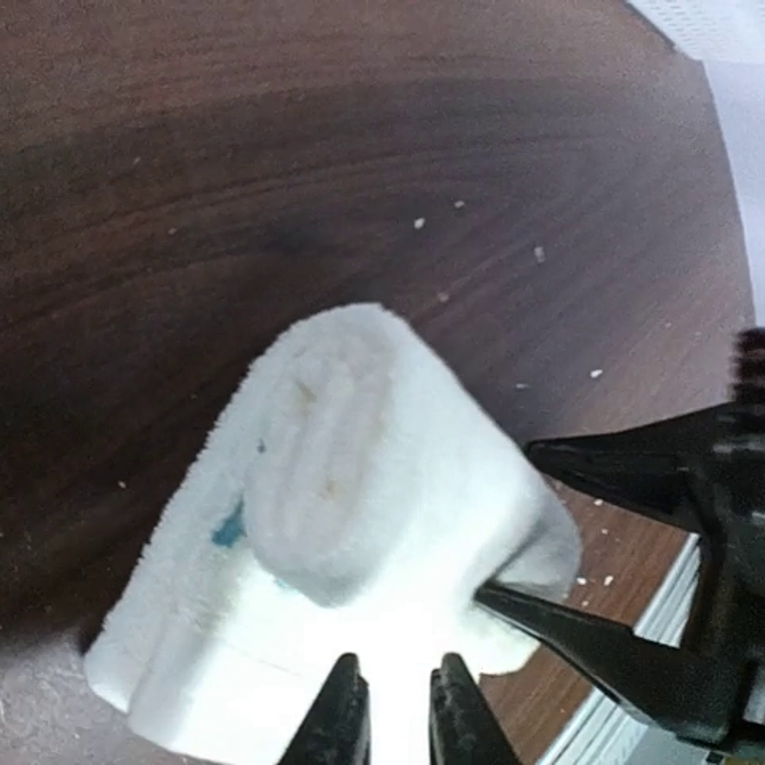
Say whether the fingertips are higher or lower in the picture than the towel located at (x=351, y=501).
lower
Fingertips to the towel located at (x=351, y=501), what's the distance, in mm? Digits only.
36
